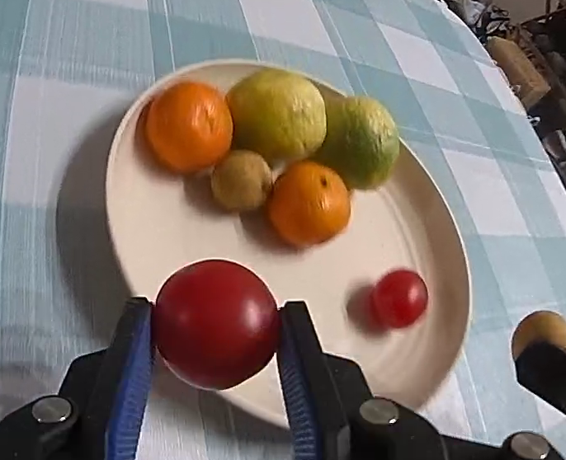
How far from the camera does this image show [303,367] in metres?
0.096

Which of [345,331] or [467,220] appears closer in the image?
[345,331]

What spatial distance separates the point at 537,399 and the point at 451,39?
439 millimetres

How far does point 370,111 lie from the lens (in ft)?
0.942

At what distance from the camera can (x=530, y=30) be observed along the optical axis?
1.877 m

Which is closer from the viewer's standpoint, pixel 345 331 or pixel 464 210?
pixel 345 331

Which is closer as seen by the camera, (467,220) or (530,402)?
(530,402)

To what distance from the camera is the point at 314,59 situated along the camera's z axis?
0.392 meters

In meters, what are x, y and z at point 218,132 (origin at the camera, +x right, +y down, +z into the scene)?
(-0.031, -0.048, 0.244)

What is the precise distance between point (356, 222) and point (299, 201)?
0.067 meters

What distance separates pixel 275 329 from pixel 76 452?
0.203 feet

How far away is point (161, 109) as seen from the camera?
0.234 m

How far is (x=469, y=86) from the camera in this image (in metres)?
0.524

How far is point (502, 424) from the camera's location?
0.964ft

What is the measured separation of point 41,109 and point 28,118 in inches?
0.41

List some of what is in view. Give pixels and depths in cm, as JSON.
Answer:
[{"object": "small red tomato", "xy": [399, 298], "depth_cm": 26.1}, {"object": "cream plate", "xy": [428, 244], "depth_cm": 31.8}, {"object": "large red tomato", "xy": [218, 323], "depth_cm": 11.6}, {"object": "small brown fruit", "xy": [242, 180], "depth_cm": 24.8}]

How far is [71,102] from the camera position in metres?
0.251

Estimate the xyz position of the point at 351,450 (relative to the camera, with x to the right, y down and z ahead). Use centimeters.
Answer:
(1.2, 3.6, 7.8)
